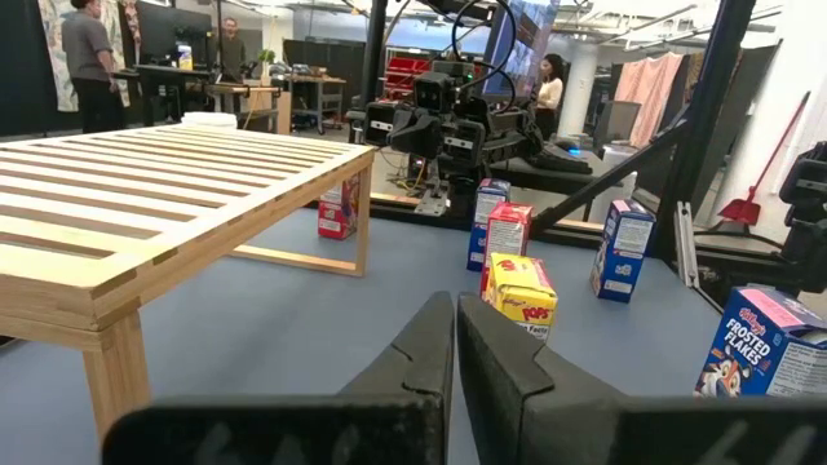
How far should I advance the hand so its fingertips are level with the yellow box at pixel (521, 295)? About 15.0 cm.
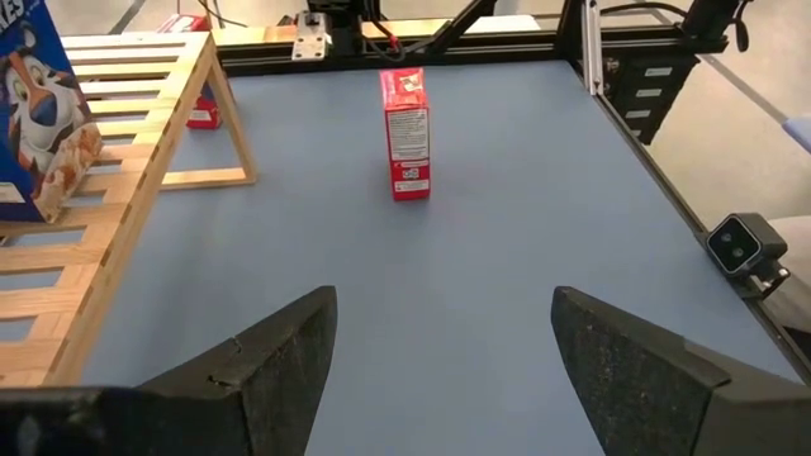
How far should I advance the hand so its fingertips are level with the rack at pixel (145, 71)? About 24.3 cm.
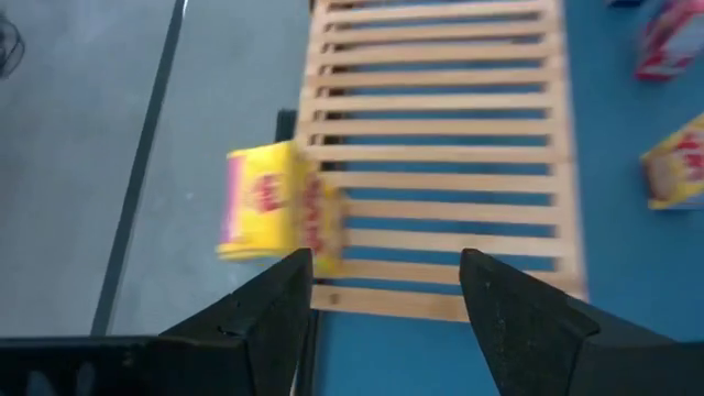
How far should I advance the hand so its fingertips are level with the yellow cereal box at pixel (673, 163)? About 28.5 cm.
